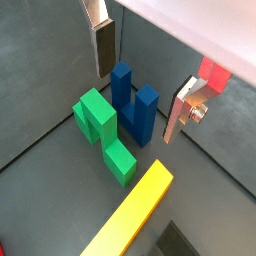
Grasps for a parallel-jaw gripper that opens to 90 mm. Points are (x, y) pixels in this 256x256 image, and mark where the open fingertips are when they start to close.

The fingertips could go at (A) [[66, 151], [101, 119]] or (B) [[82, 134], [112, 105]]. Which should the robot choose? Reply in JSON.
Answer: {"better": "B", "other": "finger_hits_object"}

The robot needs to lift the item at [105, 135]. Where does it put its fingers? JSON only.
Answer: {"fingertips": [[82, 137], [118, 110]]}

